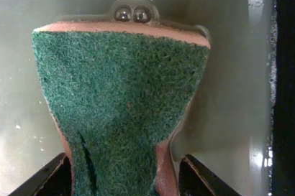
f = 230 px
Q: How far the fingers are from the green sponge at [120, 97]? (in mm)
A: roughly 39mm
